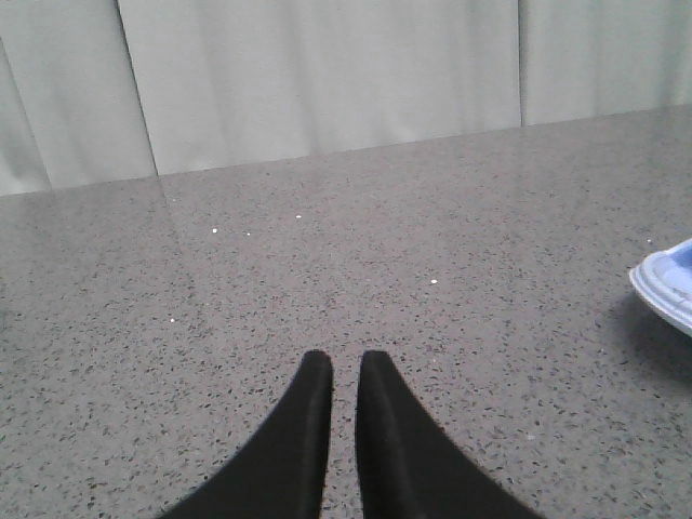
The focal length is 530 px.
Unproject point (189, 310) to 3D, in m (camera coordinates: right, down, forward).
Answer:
(-0.100, 0.046, 0.339)

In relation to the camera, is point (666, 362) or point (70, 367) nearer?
point (666, 362)

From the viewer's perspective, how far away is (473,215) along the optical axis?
425 mm

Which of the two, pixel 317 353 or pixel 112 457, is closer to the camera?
pixel 317 353

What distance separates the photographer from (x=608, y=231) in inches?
14.75

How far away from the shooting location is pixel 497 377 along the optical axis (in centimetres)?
25.3

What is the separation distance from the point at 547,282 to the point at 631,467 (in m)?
0.137

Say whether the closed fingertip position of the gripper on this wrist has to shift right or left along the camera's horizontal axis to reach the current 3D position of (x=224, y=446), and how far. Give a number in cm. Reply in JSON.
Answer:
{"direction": "left", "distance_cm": 5.3}

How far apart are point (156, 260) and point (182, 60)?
0.255 m

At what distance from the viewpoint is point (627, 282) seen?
1.034 ft

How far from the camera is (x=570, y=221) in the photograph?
39.7cm

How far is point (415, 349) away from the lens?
10.98 inches

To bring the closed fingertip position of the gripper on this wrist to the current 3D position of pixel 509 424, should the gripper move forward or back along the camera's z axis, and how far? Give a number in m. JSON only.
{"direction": "forward", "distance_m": 0.110}

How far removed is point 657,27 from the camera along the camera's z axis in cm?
63.1

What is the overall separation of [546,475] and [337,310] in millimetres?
150

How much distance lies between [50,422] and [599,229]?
0.356 metres

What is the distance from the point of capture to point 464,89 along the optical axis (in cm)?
62.8

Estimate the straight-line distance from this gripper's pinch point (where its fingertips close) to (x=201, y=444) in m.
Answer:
0.146

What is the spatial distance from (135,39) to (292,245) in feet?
1.015

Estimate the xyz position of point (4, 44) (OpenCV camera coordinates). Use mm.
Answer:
(-340, -192, 534)

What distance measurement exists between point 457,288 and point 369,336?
2.79 inches

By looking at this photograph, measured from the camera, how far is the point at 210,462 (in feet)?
0.741

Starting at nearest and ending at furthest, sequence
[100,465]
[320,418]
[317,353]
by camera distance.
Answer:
[320,418] < [317,353] < [100,465]

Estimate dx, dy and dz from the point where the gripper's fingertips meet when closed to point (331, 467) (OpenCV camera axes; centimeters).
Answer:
(-0.6, 6.0, 10.0)

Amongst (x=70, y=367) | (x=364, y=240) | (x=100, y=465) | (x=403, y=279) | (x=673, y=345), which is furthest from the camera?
(x=364, y=240)

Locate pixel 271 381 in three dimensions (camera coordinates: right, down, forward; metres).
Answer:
(-0.038, 0.072, 0.269)

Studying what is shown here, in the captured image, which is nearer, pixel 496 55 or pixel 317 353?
pixel 317 353
